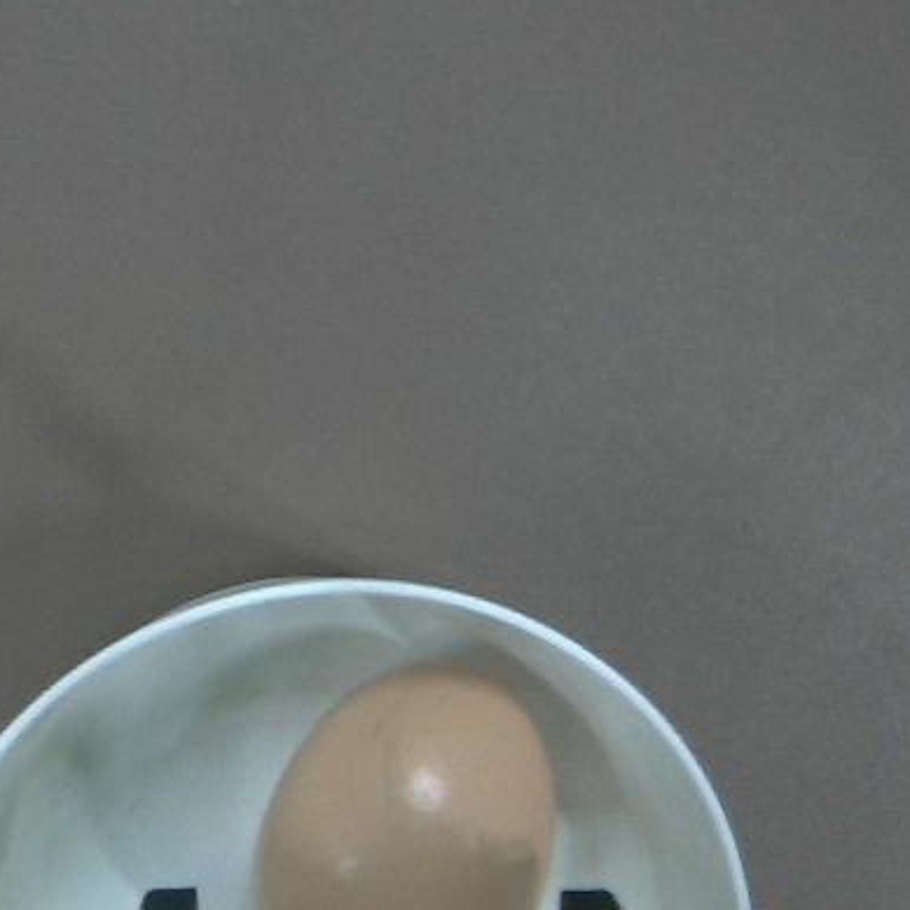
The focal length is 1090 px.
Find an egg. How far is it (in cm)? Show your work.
Pixel: (412, 796)
Edge pixels: (279, 788), (553, 788)
Apparent size = 553 − 279 = 274 px
Physical size ≈ 4.1 cm
Depth = focal length × physical size ÷ apparent size = 1090 × 4.1 ÷ 274 = 16.3 cm
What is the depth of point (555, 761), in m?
0.18
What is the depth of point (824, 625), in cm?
20.1
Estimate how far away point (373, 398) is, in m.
0.19
